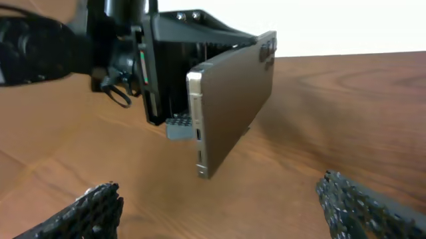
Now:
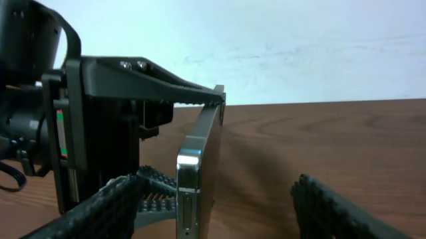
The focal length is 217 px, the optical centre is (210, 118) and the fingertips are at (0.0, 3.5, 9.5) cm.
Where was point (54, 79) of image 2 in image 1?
[137, 29]
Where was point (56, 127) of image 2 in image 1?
[140, 63]
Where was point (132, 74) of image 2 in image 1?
[183, 23]
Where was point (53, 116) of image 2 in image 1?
[138, 55]
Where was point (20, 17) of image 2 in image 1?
out of view
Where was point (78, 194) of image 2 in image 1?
[156, 110]
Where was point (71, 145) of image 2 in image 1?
[149, 75]
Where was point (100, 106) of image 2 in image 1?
[165, 46]
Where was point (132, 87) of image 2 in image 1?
[182, 31]
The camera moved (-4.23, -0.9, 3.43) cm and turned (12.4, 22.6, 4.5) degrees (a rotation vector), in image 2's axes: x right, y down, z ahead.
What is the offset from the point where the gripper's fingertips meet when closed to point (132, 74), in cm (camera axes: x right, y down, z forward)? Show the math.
Match in image 1: (183, 23)
Lens distortion: small
Without the rotation = (183, 23) rotated by (-12.4, -22.6, -4.5) degrees = (85, 72)
Disparity in x = 85 - 132 = -47 px
Pixels from centre = 85 - 210 = -125 px
Depth = (focal length * move right - pixels from centre * move ahead) / disparity = (217 * (-4.23) - (-125) * 3.43) / (-47) = (-917.91 - (-428.75)) / (-47) = -489.16 / (-47) = 10.4 cm
Right of the camera = (x - centre x) * depth / focal length = (132 - 210) * 10.4 / 217 = -3.7 cm
Down from the camera = (y - centre y) * depth / focal length = (74 - 118) * 10.4 / 217 = -2.1 cm
From the fingertips = (right, down, depth) - fingertips = (-3.7, -2.1, 10.4) - (0.0, 3.5, 9.5) = (-3.7, -5.6, 0.9) cm
Is that point where the fingertips would close? no
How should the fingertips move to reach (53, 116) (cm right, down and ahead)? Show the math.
Match in image 1: (138, 55)
Lens distortion: small, but the parallax is too slight for a reliable depth
Depth: about 11.6 cm
Right of the camera = (x - centre x) * depth / focal length = (53 - 210) * 11.6 / 217 = -8.4 cm
Down from the camera = (y - centre y) * depth / focal length = (116 - 118) * 11.6 / 217 = -0.1 cm
From the fingertips = (right, down, depth) - fingertips = (-8.4, -0.1, 11.6) - (0.0, 3.5, 9.5) = (-8.4, -3.6, 2.1) cm
Is that point where the fingertips would close? no
